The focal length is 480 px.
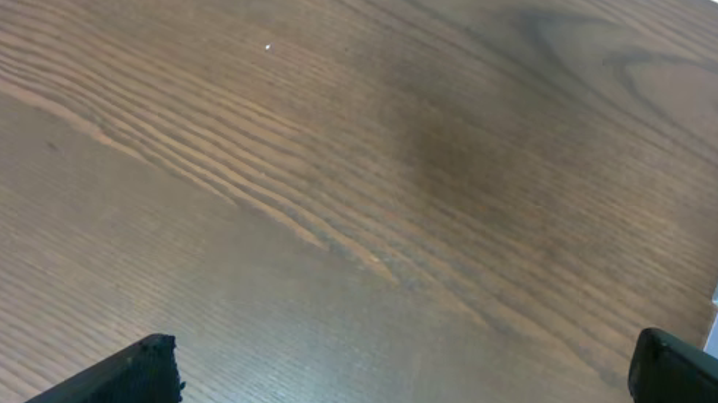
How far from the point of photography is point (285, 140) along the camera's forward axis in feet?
1.25

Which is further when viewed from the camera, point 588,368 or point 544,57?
point 544,57

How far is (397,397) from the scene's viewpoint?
33.5cm

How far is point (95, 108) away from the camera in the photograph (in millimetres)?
393

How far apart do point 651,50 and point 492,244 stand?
0.23 metres

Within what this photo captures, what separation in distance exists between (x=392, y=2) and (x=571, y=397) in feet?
1.13

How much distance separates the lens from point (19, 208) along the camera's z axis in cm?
37.6

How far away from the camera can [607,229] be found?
1.164 feet

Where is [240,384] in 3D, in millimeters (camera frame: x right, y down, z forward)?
(-82, 128, 342)

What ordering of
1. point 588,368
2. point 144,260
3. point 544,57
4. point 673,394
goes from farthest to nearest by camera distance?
point 544,57 → point 144,260 → point 588,368 → point 673,394

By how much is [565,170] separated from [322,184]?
0.19m

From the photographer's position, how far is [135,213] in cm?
37.2

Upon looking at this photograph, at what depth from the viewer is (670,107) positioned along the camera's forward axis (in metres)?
0.38

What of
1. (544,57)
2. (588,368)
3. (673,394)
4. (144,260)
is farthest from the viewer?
(544,57)

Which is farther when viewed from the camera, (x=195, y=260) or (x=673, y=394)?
(x=195, y=260)

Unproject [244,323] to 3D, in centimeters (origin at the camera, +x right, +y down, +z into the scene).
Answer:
(-8.1, 8.8, 35.1)

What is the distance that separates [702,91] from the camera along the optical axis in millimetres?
378

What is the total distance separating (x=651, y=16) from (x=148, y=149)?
0.44 metres

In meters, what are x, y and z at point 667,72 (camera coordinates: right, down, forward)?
(0.264, -0.111, 0.382)

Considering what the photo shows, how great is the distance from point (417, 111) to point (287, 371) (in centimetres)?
22.0

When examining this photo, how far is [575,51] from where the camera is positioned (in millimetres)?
390

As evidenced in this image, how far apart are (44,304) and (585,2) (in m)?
0.50
